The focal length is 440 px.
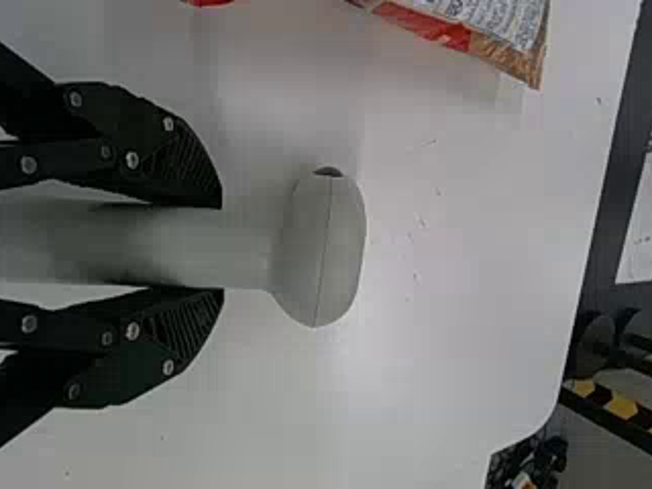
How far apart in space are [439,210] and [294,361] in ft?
0.44

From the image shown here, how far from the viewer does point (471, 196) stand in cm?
30.4

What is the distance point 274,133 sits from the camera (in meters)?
0.23

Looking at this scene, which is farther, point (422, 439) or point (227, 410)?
point (422, 439)

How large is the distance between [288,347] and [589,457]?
2243 mm

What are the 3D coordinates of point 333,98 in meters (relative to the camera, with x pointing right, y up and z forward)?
(0.004, 0.078, 0.238)

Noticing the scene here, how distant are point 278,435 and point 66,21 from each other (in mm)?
234

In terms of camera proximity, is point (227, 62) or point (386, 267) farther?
point (386, 267)

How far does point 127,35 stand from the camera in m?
0.19

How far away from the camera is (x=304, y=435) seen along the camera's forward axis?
0.926 ft

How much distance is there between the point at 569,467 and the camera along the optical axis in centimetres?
198.6

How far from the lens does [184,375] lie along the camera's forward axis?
235 mm

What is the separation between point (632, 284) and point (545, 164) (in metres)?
2.21

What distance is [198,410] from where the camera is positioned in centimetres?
24.3

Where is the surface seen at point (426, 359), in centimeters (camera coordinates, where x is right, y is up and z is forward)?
(7.4, -8.5, 32.1)

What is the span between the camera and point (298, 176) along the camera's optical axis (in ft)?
0.78

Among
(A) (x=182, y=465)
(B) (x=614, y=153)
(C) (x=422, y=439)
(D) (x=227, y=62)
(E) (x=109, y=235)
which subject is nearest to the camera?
(E) (x=109, y=235)

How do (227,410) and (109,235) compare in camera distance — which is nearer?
(109,235)

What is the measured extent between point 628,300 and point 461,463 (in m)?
2.21

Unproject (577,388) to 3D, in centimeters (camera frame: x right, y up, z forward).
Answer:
(116.3, -66.6, 194.9)

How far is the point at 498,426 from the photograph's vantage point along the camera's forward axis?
387 millimetres

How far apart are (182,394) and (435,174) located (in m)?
0.20

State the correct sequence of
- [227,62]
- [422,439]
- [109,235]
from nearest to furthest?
[109,235] < [227,62] < [422,439]
